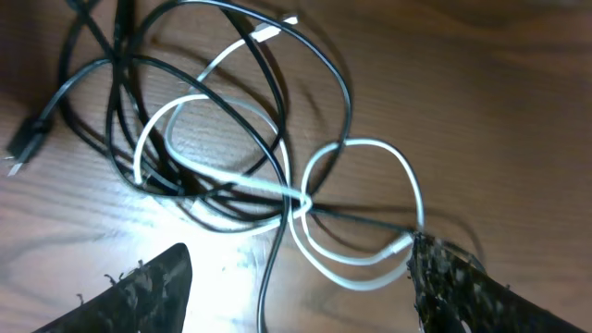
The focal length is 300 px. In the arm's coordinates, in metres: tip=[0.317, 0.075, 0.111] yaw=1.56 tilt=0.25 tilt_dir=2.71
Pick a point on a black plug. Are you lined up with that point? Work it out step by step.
Black plug: at (28, 140)
Going straight down, the gripper lands at: (276, 180)
Offset right in the image: about -0.159 m
Offset up in the image: about 0.029 m
Image right, in the arm's axes = (cos(yaw), sin(yaw)) = (cos(1.56), sin(1.56)) = (0.011, 1.000)
Image up, in the arm's axes = (-sin(yaw), cos(yaw)) = (-1.000, 0.011)
Move = offset right * image right + offset up * image up = -0.159 * (0.011, 1.000) + 0.029 * (-1.000, 0.011) = (-0.031, -0.159) m
Target = tip + move = (0.317, 0.075) + (-0.031, -0.159) = (0.286, -0.084) m
Distance to move = sqrt((-0.031)^2 + (-0.159)^2) = 0.162 m
Lined up (within 0.02 m)? 0.162 >= 0.02, so no
